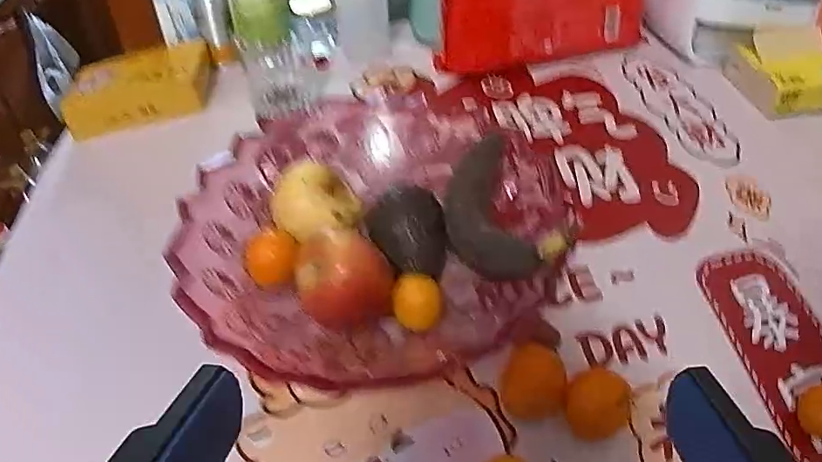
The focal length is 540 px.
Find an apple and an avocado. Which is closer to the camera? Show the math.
Apple: at (346, 279), depth ≈ 32.4 cm
Avocado: at (404, 224), depth ≈ 36.7 cm
Comparison: 32.4 < 36.7
Closer: apple
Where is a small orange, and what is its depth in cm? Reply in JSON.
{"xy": [598, 397], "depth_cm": 29.1}
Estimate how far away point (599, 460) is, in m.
0.298
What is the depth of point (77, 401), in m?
0.310
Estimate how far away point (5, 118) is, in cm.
118.9
